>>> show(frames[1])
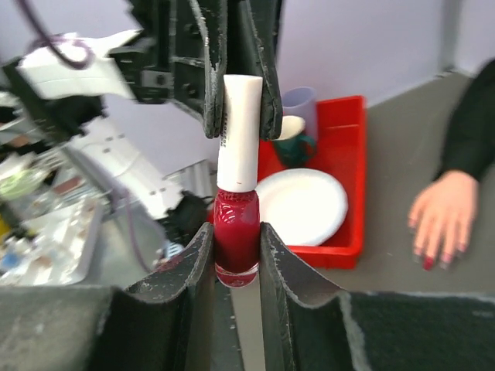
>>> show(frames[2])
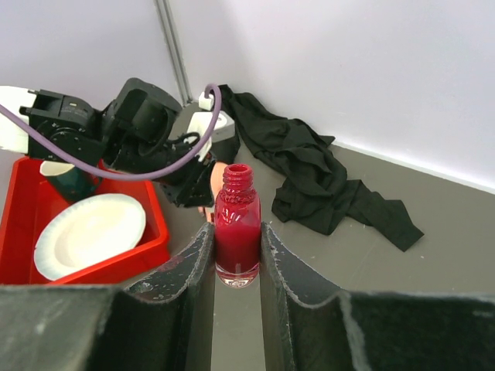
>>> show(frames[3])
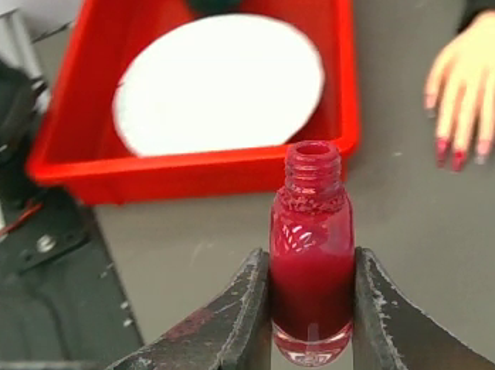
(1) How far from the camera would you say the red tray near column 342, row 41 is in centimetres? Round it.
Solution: Roughly 53 centimeters.
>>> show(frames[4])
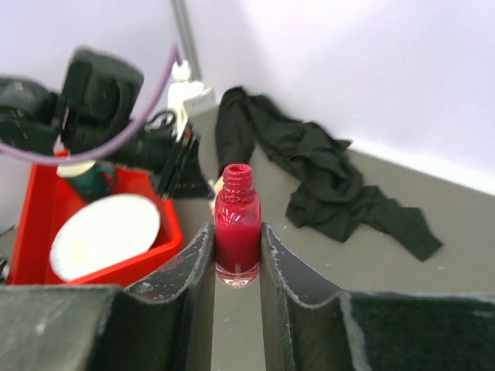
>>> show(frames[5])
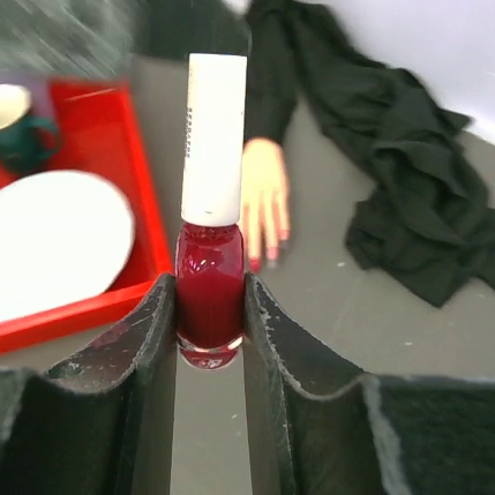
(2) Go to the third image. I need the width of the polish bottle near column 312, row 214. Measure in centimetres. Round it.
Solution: Best guess: 2 centimeters.
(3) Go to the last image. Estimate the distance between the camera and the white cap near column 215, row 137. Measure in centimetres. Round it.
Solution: Roughly 11 centimeters.
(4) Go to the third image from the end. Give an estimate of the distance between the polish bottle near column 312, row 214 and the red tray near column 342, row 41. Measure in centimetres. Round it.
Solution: My estimate is 44 centimeters.
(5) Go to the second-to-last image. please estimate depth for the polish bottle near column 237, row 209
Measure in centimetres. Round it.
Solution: That's 12 centimeters.
